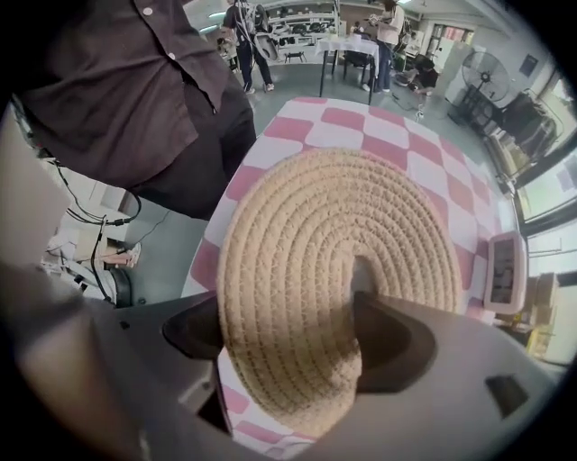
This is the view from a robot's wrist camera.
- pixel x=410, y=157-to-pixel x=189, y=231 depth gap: 40.4 in
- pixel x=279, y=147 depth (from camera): 8.0 in
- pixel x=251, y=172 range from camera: 7.8 in
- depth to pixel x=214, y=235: 7.1 in
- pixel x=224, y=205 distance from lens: 7.4 in
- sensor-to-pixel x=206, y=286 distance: 6.4 in
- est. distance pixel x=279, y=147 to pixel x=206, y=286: 9.4 in
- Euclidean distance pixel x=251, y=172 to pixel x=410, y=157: 10.2 in
